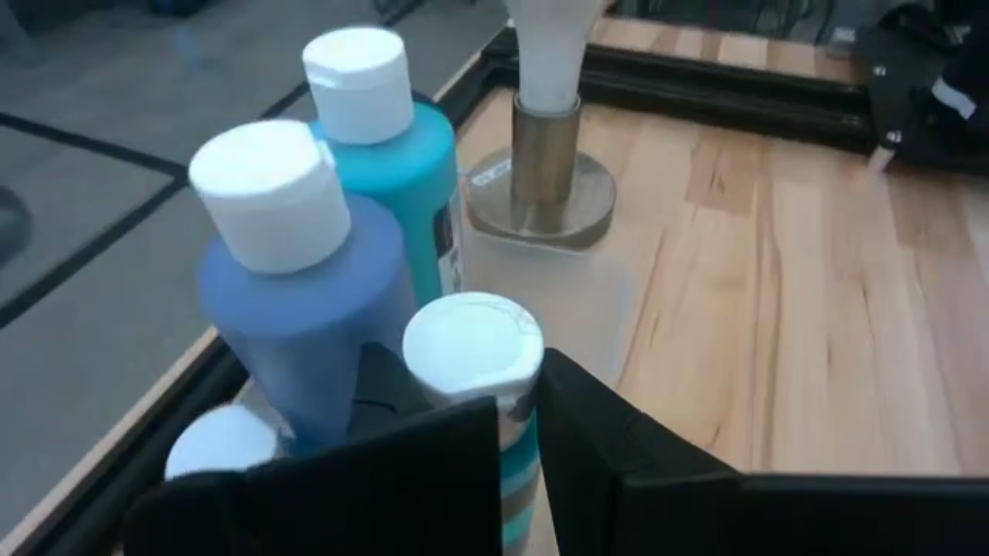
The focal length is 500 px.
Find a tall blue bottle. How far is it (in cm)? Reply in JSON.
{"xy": [303, 269], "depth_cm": 10.8}
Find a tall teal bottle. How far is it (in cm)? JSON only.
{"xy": [390, 136], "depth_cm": 14.0}
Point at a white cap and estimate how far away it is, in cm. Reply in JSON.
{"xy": [263, 169], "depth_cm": 9.6}
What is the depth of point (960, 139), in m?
0.340
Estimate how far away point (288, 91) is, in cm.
213.3
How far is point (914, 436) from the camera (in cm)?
22.7
